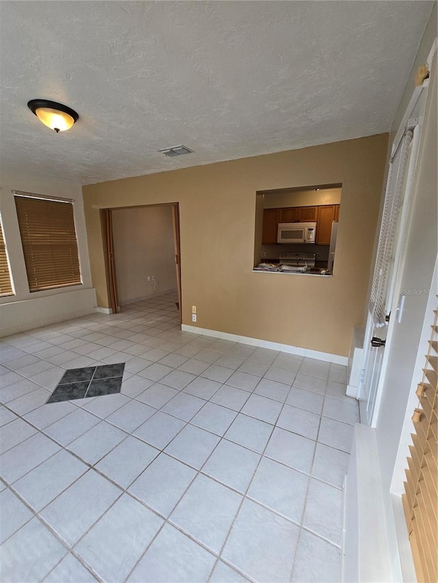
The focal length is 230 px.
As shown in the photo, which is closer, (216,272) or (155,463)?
(155,463)

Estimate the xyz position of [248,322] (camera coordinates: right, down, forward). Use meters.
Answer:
(0.41, 0.42, 3.24)

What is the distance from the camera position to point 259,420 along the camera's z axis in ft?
6.14

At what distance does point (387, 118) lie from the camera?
1.94 m

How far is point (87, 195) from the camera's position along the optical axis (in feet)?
14.0

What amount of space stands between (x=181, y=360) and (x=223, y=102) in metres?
2.53

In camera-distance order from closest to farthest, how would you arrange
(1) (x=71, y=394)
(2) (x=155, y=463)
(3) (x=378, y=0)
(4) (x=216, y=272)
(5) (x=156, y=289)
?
(3) (x=378, y=0) → (2) (x=155, y=463) → (1) (x=71, y=394) → (4) (x=216, y=272) → (5) (x=156, y=289)

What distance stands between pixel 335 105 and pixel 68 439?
314cm

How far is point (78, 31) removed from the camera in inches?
46.5

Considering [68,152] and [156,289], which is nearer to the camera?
[68,152]

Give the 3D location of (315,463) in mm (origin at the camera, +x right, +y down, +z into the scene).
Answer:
(620, 1099, 1504)

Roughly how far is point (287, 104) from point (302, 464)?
2.53m

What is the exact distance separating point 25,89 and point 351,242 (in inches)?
118

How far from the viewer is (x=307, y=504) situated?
1271 mm

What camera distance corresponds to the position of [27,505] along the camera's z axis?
1252mm

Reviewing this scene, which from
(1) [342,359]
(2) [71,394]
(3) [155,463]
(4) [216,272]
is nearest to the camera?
(3) [155,463]

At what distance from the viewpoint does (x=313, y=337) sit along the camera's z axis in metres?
2.87

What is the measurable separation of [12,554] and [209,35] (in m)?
2.65

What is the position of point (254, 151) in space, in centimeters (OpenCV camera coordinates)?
(40, -160, 267)

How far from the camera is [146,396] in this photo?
2150 millimetres

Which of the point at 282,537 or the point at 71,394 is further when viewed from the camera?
the point at 71,394

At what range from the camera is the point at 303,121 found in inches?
79.4

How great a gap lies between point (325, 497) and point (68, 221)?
5.01 metres
